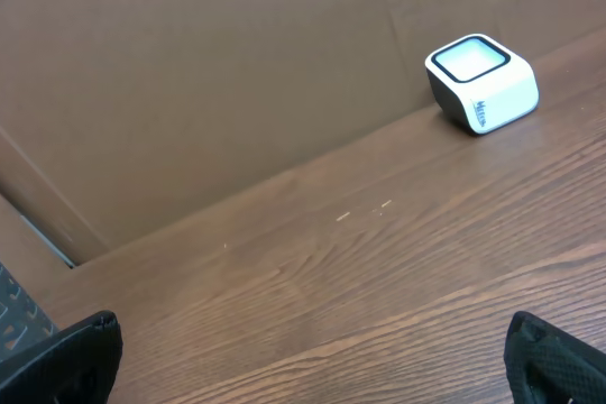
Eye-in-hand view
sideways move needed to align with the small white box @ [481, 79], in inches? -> Should be 8.1 inches right.
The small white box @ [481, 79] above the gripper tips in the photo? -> Yes.
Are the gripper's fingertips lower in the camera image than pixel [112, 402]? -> No.
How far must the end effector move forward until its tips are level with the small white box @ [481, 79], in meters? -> 0.381 meters along the approach axis.
